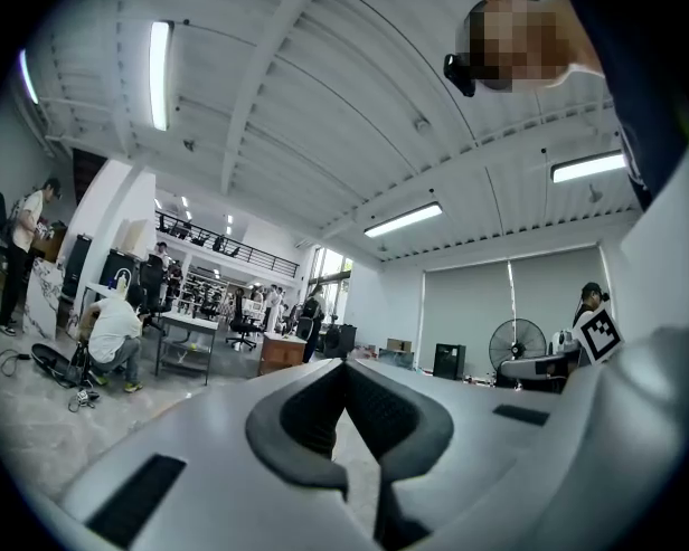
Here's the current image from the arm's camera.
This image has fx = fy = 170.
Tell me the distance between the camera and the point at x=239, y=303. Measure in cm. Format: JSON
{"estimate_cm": 305}
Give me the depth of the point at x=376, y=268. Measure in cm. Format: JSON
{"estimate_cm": 443}
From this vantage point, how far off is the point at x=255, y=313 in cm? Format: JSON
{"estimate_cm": 387}
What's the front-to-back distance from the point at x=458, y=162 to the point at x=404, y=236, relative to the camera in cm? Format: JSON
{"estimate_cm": 181}
